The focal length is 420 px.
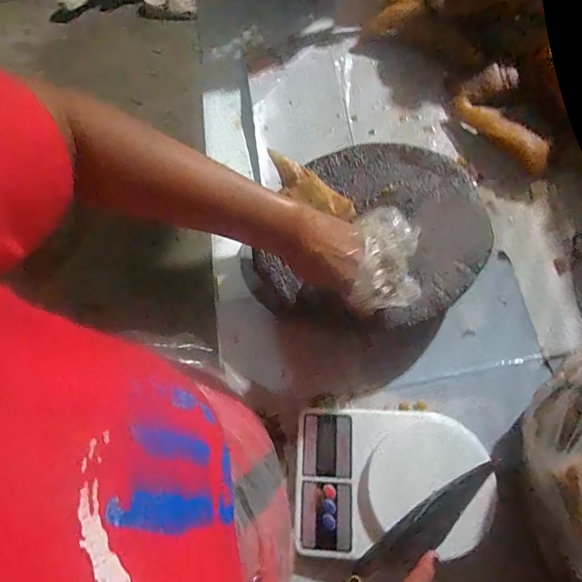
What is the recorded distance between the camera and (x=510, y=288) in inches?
22.14

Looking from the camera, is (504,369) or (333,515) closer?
(333,515)

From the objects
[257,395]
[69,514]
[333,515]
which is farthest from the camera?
[257,395]

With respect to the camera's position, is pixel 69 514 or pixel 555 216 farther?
pixel 555 216

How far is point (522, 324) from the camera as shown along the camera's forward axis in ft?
1.792

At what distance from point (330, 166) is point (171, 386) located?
40.4cm

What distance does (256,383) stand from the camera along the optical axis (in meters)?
0.524

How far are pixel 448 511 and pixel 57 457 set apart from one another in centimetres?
34.9

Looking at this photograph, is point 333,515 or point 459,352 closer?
point 333,515

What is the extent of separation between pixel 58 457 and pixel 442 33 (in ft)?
2.427

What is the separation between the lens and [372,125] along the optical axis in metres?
0.646

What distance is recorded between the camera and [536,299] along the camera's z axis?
0.558 m

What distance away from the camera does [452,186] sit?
541 mm

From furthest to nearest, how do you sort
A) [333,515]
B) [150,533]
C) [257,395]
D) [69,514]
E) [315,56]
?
1. [315,56]
2. [257,395]
3. [333,515]
4. [150,533]
5. [69,514]

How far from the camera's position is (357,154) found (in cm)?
55.4

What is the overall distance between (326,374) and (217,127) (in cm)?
42.8

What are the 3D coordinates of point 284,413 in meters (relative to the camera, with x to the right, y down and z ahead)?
(-0.008, 0.149, 0.514)

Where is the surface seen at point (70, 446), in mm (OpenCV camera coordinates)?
(-86, 61, 166)

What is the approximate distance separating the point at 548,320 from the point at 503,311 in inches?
2.20

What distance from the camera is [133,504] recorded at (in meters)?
0.177

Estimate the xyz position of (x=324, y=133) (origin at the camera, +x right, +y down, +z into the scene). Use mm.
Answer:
(52, -240, 643)

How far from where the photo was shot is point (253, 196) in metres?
0.367

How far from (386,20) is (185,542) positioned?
0.747 m
